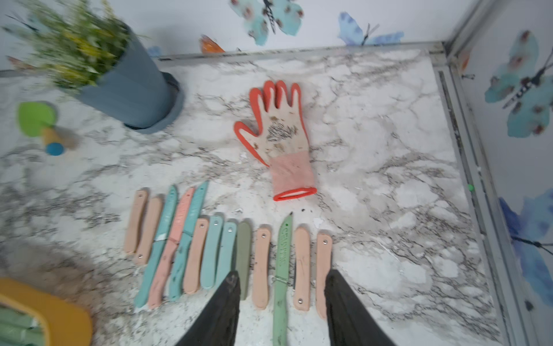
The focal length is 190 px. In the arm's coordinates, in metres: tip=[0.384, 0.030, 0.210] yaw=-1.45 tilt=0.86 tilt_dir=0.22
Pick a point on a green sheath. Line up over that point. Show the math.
Green sheath: pixel (285, 233)
Going straight down, the gripper lands at: (293, 267)
Offset right in the picture ~ -0.011 m
Offset up in the picture ~ 0.043 m
Picture right, in the arm's axes = (cos(yaw), sin(yaw)) = (cos(-1.45), sin(-1.45)) = (0.121, -0.993)
Picture up, in the arm's axes = (-sin(yaw), cos(yaw)) = (0.993, 0.121)
Move = offset right * picture right + offset up * picture up = -0.011 * (0.121, -0.993) + 0.043 * (0.993, 0.121) = (0.041, 0.016) m
New position = tip + move = (0.384, 0.030) + (0.041, 0.016) = (0.425, 0.046) m
Distance to move = sqrt(0.041**2 + 0.016**2) = 0.044 m
Lined up already (within 0.02 m)? 0.044 >= 0.02, so no
